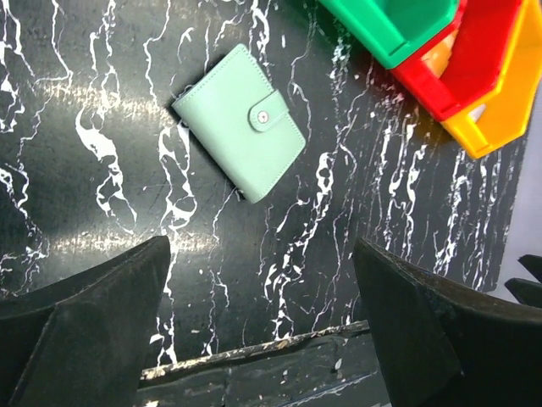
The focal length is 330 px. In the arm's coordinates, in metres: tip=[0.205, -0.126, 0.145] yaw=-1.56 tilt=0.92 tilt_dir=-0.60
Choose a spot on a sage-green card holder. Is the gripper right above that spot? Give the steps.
Sage-green card holder: pixel (238, 116)
Spot straight below the gripper: (158, 207)
Error right in the image ≈ 0.058 m
Error up in the image ≈ 0.069 m
Image right, in the arm's axes = (cos(yaw), sin(yaw)) = (cos(-1.56), sin(-1.56)) = (0.011, -1.000)
Image up, in the arm's axes = (-sin(yaw), cos(yaw)) = (1.000, 0.011)
Move = error right × image right + error up × image up = 0.058 × (0.011, -1.000) + 0.069 × (1.000, 0.011) = (0.070, -0.057) m
Goal = tip + move = (0.205, -0.126) + (0.070, -0.057) = (0.275, -0.183) m
Distance to move = √(0.070² + (-0.057)²) = 0.090 m
Lined up (within 0.02 m)? 0.090 ≥ 0.02, so no
